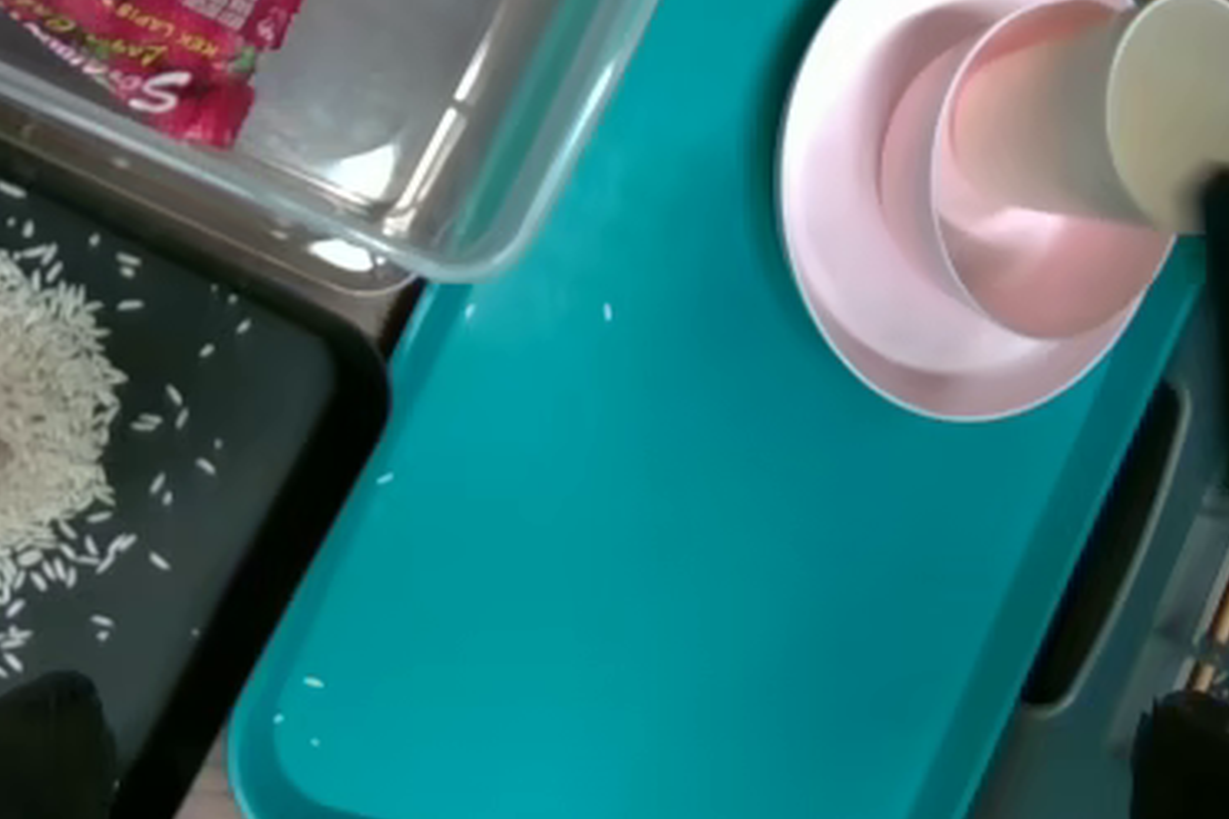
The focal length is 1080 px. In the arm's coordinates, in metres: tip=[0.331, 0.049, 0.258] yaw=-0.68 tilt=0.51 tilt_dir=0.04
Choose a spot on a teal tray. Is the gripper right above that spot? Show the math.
Teal tray: pixel (635, 685)
Going straight down, the gripper lands at: (298, 356)
Offset right in the picture ~ 0.118 m
Offset up in the picture ~ -0.128 m
Picture right, in the arm's axes = (cos(yaw), sin(yaw)) = (cos(-0.68), sin(-0.68)) = (0.778, -0.629)
Picture up, in the arm's axes = (-sin(yaw), cos(yaw)) = (0.629, 0.778)
Move = offset right * picture right + offset up * picture up = 0.118 * (0.778, -0.629) + (-0.128) * (0.629, 0.778) = (0.011, -0.174) m
Goal = tip + move = (0.331, 0.049) + (0.011, -0.174) = (0.342, -0.125) m
Distance to move = sqrt(0.011**2 + (-0.174)**2) = 0.174 m
Lined up (within 0.02 m)? 0.174 >= 0.02, so no
